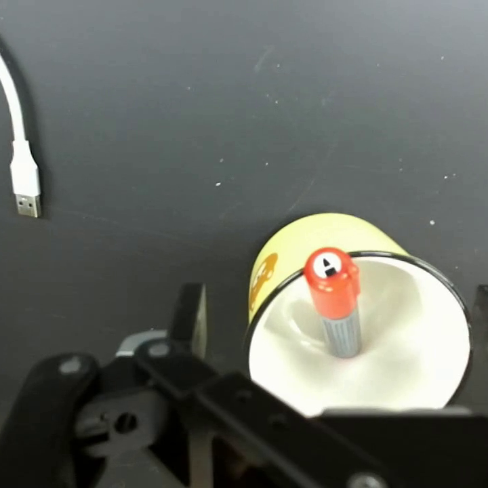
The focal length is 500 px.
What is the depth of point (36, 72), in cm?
25.3
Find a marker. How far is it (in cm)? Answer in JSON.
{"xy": [331, 273], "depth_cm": 17.3}
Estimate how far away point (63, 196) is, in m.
0.274
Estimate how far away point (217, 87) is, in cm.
25.7
